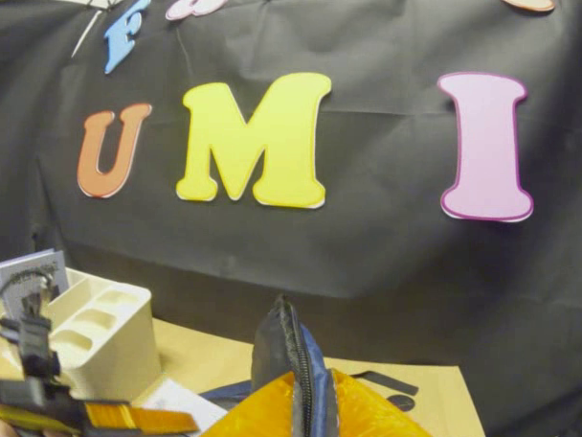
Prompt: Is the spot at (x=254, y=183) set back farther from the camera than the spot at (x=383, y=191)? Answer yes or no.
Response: yes

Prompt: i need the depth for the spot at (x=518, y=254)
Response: 440 millimetres

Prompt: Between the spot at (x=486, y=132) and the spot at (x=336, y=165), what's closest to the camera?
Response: the spot at (x=486, y=132)

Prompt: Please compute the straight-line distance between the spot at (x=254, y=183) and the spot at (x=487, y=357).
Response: 624 millimetres

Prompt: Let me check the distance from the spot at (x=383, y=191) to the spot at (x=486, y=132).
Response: 219 millimetres

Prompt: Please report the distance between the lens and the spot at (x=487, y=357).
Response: 476 millimetres

